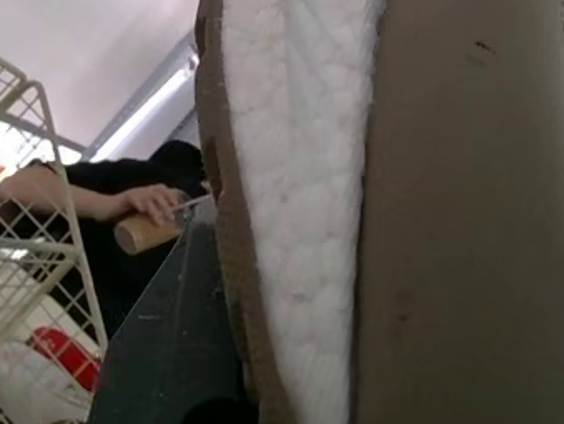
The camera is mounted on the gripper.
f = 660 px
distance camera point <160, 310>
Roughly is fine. 7 cm
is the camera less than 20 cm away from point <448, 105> Yes
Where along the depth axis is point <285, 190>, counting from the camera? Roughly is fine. 7 cm
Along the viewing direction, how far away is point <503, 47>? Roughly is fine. 7 cm
